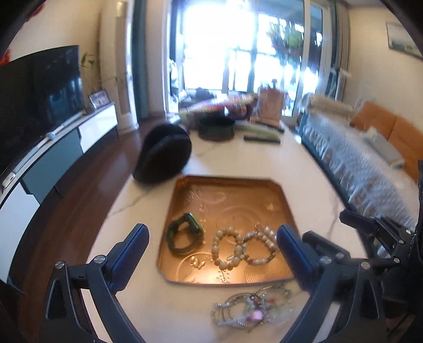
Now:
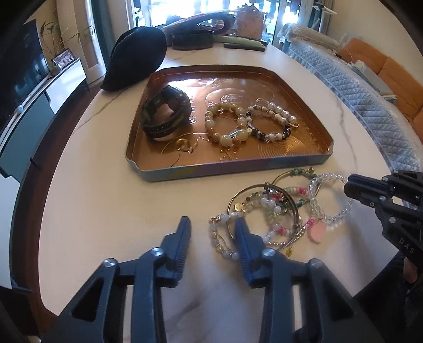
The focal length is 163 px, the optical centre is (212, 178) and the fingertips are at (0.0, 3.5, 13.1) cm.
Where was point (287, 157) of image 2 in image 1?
[263, 281]
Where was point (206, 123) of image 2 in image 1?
[212, 248]
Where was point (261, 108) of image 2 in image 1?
[257, 235]
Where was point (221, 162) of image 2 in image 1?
[217, 283]
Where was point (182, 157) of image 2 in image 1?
[193, 271]
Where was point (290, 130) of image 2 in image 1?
[274, 254]
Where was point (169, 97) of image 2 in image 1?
[190, 224]
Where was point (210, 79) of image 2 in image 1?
[224, 192]
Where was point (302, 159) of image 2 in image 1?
[275, 281]
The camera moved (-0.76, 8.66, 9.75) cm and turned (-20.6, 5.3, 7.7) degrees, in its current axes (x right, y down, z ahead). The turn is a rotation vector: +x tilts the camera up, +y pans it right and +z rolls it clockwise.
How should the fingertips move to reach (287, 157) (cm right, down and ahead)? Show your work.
In image 1: (263, 281)
Lens distortion: too large to triangulate
Depth ≈ 15.3 cm
Right of the camera ≈ 7.6 cm
Down from the camera ≈ -2.2 cm
From the fingertips = (right, down, depth) - fingertips = (7.6, -2.2, 15.3) - (0.0, 3.5, 13.1) = (7.6, -5.7, 2.2) cm
Between the fingers? no
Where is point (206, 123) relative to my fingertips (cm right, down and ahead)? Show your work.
In image 1: (212, 248)
Lens distortion: too large to triangulate
Depth ≈ 18.5 cm
Right of the camera ≈ -0.7 cm
Down from the camera ≈ -6.6 cm
From the fingertips = (right, down, depth) - fingertips = (-0.7, -6.6, 18.5) - (0.0, 3.5, 13.1) = (-0.7, -10.1, 5.4) cm
Between the fingers? no
